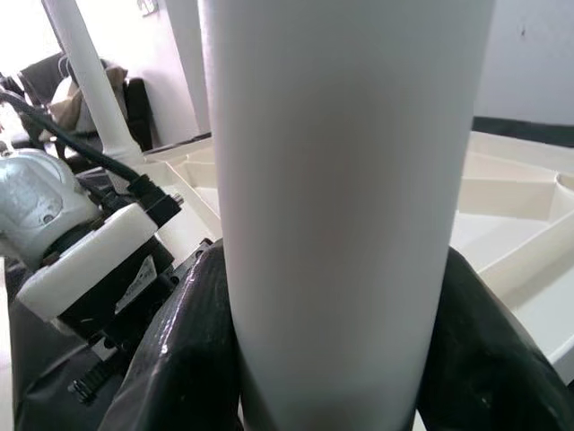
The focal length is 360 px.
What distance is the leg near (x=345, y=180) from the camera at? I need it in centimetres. 5.4 cm from the camera.
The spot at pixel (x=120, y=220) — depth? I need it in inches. About 5.5 in from the camera.
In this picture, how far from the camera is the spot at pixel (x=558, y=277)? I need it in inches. Maybe 9.3 in.
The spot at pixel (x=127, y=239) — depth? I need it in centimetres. 13.9 cm.
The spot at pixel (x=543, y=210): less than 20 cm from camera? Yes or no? no
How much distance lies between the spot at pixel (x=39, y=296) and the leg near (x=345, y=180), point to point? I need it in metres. approx 0.124 m
